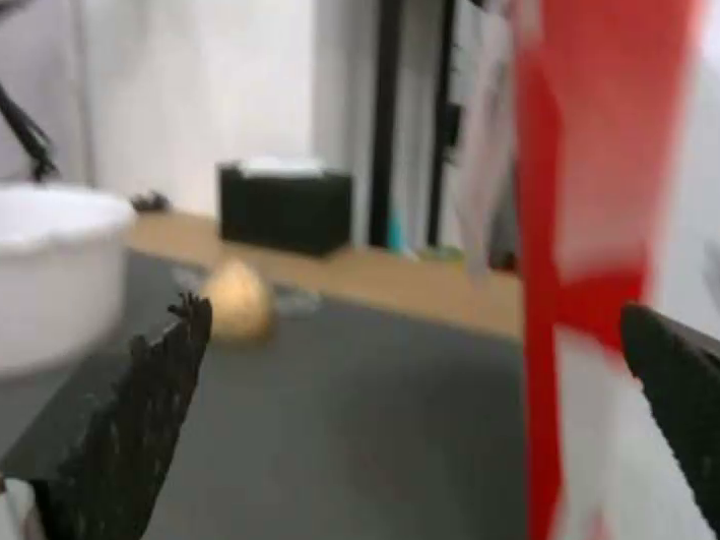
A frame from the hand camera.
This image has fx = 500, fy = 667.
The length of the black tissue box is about 22.1 centimeters.
